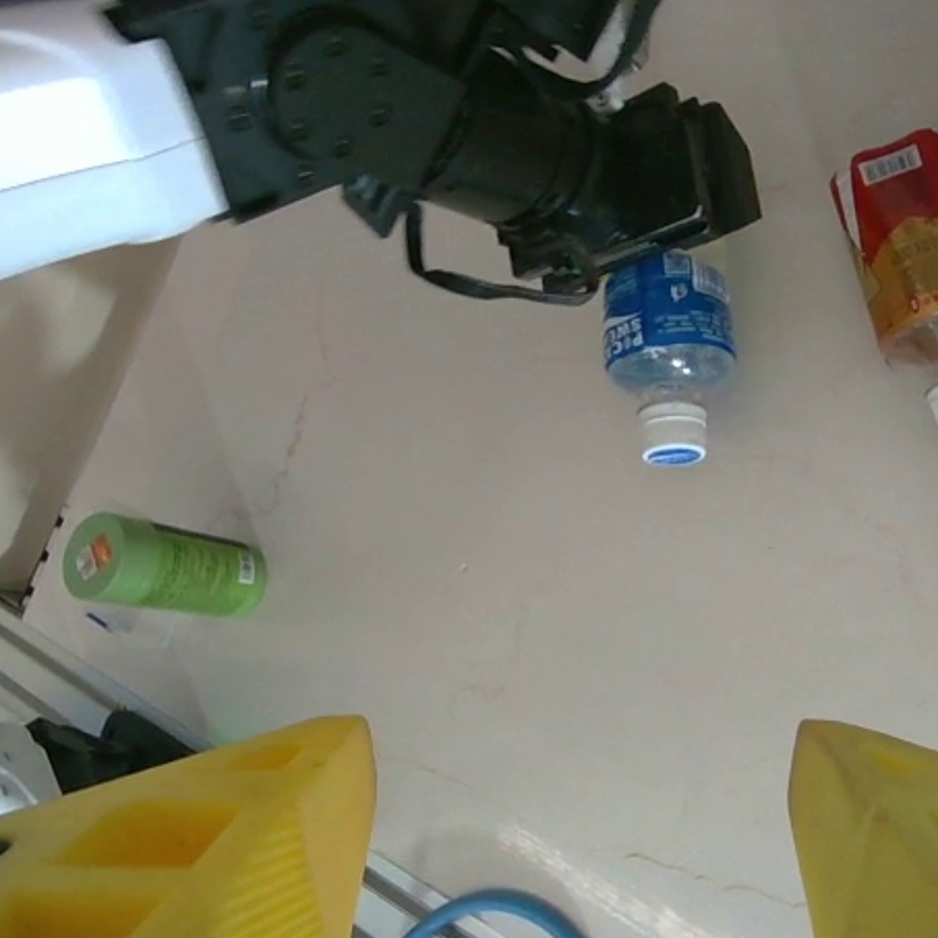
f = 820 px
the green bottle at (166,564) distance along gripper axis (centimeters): 31
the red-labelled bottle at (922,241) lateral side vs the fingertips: right
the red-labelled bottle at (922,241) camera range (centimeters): 35
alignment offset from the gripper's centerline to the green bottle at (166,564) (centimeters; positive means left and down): [+23, +18]
